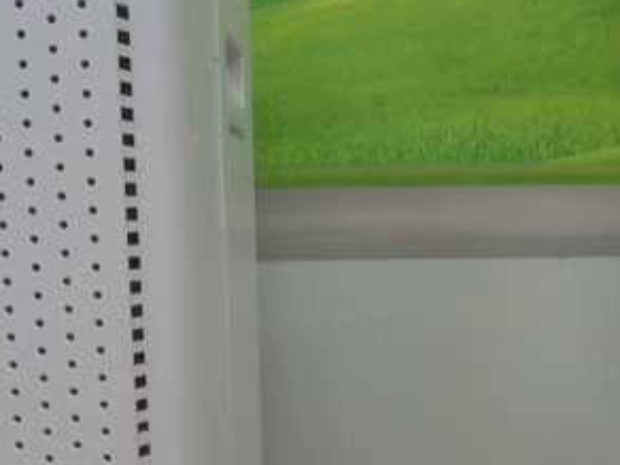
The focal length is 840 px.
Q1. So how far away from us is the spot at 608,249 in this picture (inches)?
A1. Around 38.5in

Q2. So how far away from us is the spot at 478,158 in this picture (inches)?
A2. Around 39.1in

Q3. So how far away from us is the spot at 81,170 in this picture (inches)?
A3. Around 19.7in

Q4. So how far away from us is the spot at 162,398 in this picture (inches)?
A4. Around 20.1in

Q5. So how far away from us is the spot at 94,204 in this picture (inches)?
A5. Around 19.7in

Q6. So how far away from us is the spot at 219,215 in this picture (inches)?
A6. Around 23.9in

